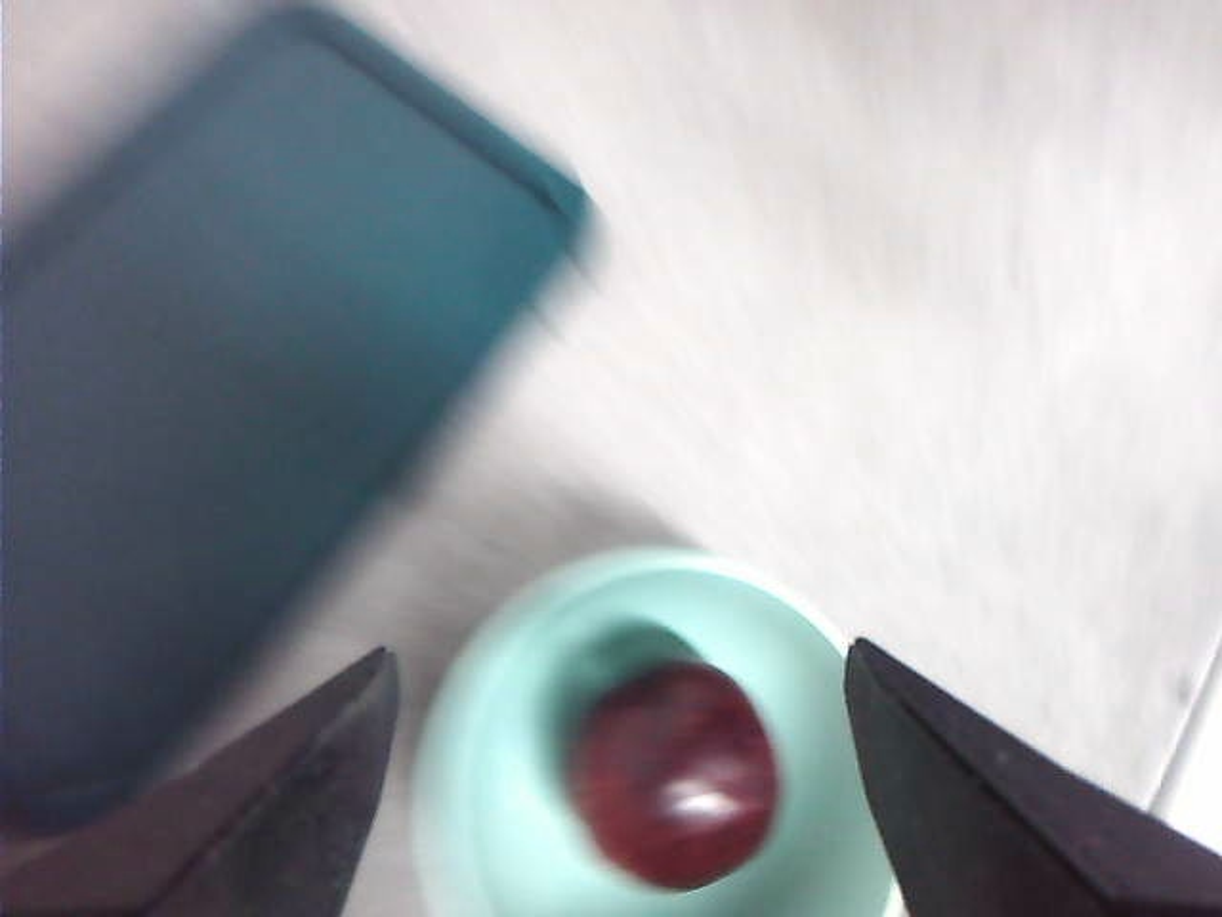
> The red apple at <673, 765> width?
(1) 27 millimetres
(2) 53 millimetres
2
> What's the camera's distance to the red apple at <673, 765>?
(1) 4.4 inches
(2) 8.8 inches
2
